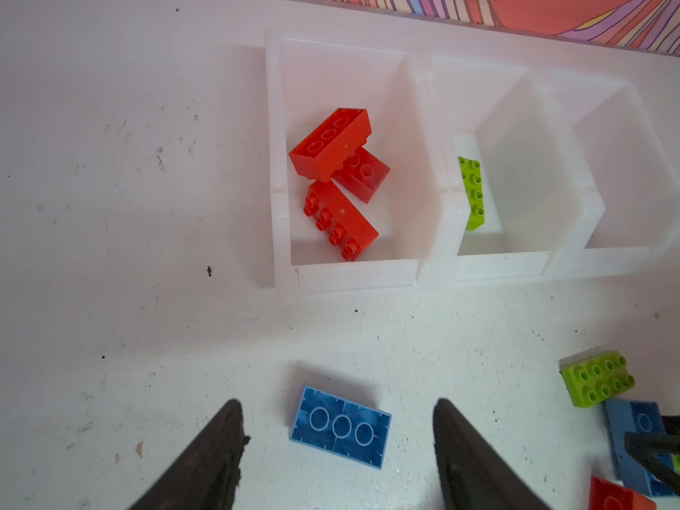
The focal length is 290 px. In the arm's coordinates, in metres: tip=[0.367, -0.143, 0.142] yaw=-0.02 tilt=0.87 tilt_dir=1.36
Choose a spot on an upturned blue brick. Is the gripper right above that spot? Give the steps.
Upturned blue brick: at (340, 427)
Spot straight below the gripper: (299, 399)
Gap right in the picture ≈ 0.028 m
Gap up in the picture ≈ -0.016 m
Picture right, in the arm's axes = (cos(yaw), sin(yaw)) = (cos(-0.02), sin(-0.02)) = (1.000, -0.020)
Picture up, in the arm's axes = (-sin(yaw), cos(yaw)) = (0.020, 1.000)
Move = gap right × picture right + gap up × picture up = 0.028 × (1.000, -0.020) + (-0.016) × (0.020, 1.000) = (0.028, -0.017) m
Goal = tip + move = (0.367, -0.143) + (0.028, -0.017) = (0.395, -0.160) m
Length of the move = √(0.028² + (-0.017)²) = 0.033 m
Lined up (within 0.02 m)? 0.033 ≥ 0.02, so no
